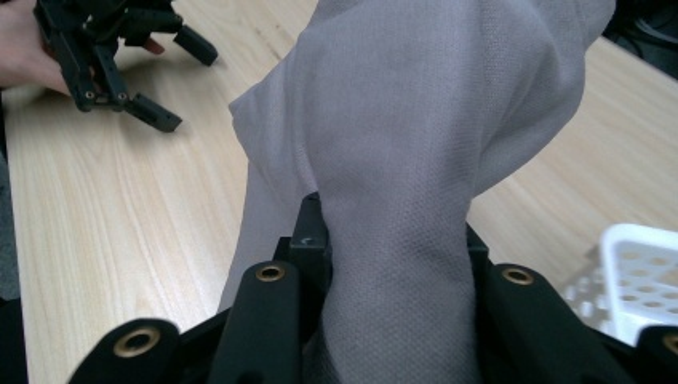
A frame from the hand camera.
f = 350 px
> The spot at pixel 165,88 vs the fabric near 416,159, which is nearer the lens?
The fabric near 416,159.
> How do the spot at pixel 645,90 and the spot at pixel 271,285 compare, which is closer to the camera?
The spot at pixel 271,285.
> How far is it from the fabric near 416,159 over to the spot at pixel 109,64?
30.7 cm.
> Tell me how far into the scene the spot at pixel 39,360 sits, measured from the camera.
21.8 cm.
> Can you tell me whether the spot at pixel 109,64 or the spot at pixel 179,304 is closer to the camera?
The spot at pixel 179,304.
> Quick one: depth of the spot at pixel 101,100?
27.4 cm.
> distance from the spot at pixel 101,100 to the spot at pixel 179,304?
17.4 cm.
